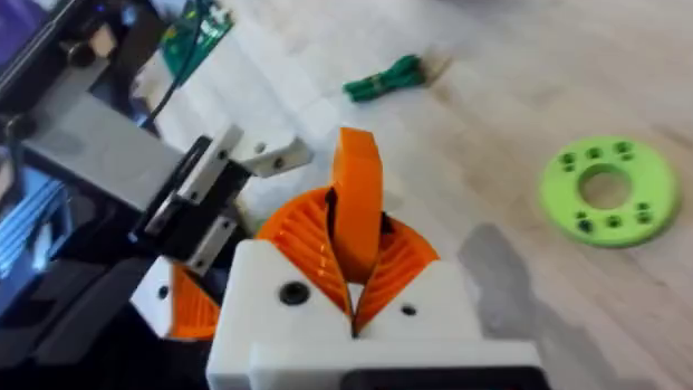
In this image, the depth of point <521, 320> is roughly 0.333 m.
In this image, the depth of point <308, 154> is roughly 0.330 m.
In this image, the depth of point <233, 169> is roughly 0.333 m.
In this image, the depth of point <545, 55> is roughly 0.393 m.
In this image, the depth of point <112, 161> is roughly 0.307 m.
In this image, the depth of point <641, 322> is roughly 0.291 m.
